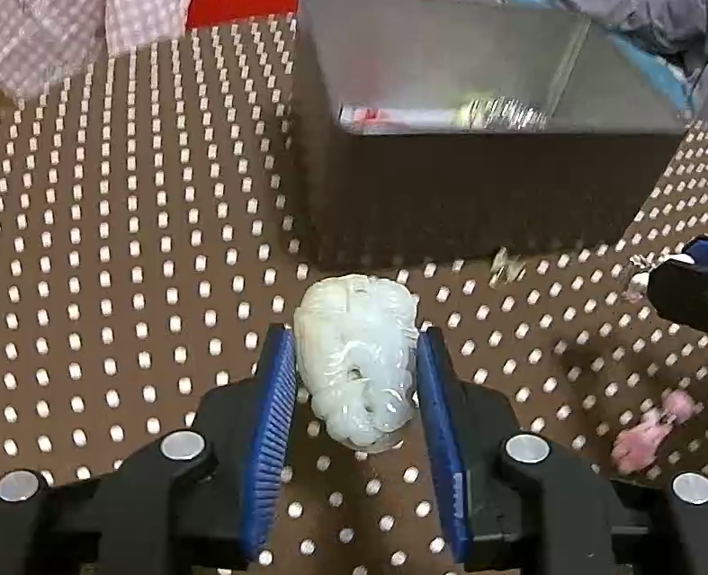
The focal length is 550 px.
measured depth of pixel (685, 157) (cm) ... 29.4
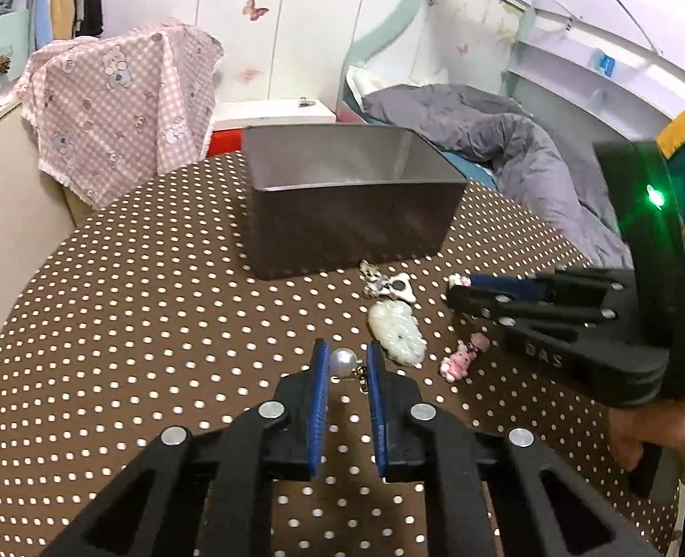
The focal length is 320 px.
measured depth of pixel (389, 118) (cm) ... 123.4
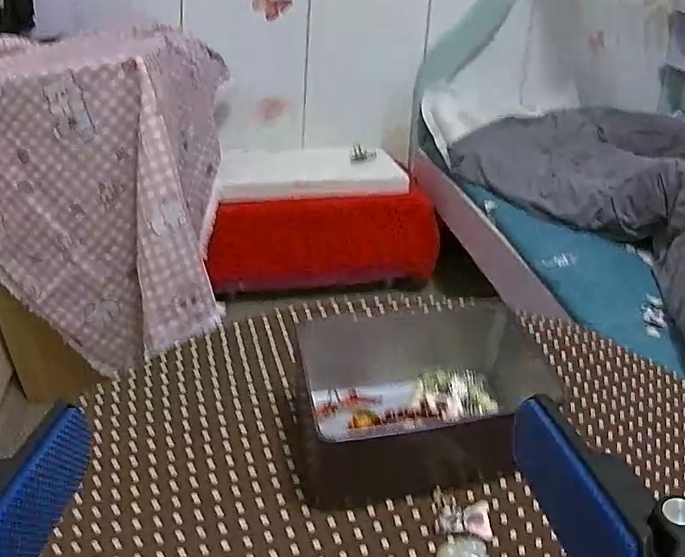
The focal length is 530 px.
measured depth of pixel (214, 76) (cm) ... 140.0
